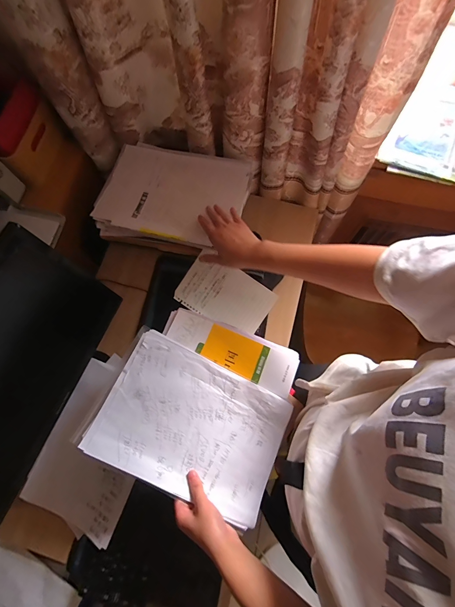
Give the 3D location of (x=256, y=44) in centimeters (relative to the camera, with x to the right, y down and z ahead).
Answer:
(4.6, -41.2, 47.3)

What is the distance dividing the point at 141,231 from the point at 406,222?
71.3cm

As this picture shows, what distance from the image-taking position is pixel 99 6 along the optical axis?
47.6 centimetres

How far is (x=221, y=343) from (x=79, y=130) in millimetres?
554

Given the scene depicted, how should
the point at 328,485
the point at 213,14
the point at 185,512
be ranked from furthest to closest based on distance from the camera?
the point at 213,14
the point at 185,512
the point at 328,485

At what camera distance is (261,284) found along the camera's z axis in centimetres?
67.3

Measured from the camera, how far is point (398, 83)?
490 mm

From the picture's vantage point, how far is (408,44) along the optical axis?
1.439 feet

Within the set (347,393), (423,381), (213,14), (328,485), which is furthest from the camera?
(213,14)

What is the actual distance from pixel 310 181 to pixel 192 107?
30.3 cm

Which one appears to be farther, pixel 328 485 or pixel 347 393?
pixel 347 393

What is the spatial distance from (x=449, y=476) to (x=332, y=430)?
7.06 inches

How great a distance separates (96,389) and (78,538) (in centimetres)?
27.4

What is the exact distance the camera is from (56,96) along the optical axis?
57.6cm

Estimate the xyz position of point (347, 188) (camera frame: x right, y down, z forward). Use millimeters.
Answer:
(285, -273, 704)

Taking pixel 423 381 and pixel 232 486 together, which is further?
pixel 232 486

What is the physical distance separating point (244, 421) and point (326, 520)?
0.219m

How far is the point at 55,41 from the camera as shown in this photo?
50.2 centimetres

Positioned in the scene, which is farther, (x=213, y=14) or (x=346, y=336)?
(x=346, y=336)

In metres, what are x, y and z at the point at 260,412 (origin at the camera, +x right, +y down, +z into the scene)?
(0.059, 0.193, 0.523)

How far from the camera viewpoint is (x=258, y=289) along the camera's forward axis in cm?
67.7

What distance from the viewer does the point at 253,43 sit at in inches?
18.48

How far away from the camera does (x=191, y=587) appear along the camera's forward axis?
1.935ft
